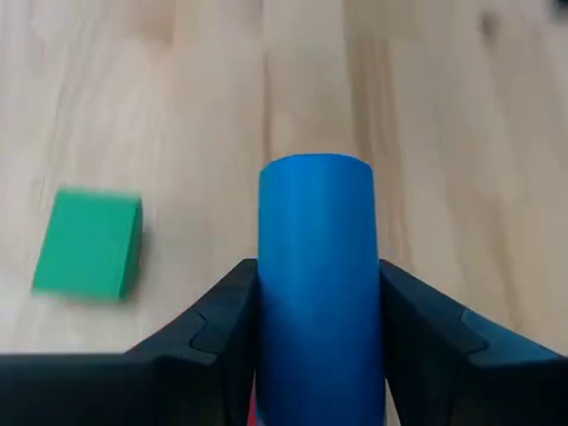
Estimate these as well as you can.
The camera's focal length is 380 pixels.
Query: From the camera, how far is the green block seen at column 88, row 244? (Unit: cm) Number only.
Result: 13.2
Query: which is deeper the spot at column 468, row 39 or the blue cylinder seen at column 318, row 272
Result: spot at column 468, row 39
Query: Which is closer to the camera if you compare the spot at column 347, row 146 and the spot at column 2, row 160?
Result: spot at column 2, row 160
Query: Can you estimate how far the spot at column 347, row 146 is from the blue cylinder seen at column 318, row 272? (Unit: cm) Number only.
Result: 12.5
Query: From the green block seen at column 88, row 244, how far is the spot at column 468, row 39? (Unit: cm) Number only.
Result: 24.3
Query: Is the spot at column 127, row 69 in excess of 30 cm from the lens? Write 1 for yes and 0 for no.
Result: 0
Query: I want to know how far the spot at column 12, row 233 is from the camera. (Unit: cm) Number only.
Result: 14.7
